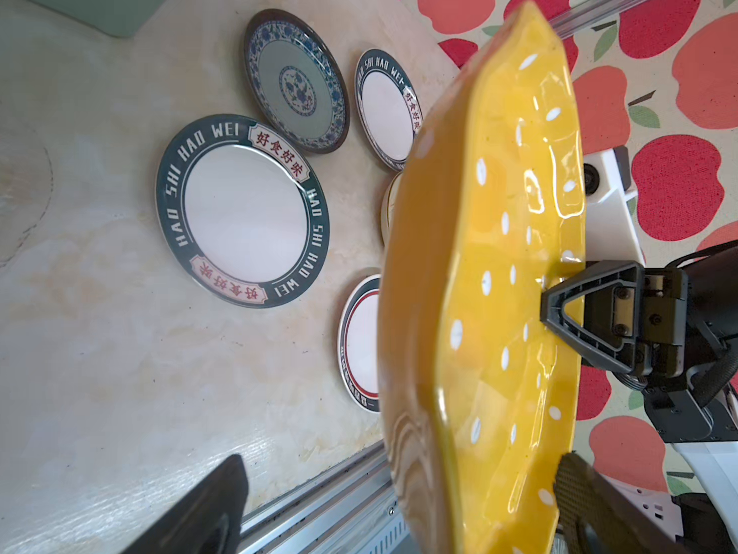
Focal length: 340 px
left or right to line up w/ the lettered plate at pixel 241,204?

left

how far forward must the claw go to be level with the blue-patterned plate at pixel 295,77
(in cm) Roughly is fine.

41 centimeters

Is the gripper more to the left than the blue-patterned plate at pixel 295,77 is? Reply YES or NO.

NO

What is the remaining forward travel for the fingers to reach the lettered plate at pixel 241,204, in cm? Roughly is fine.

28 centimeters

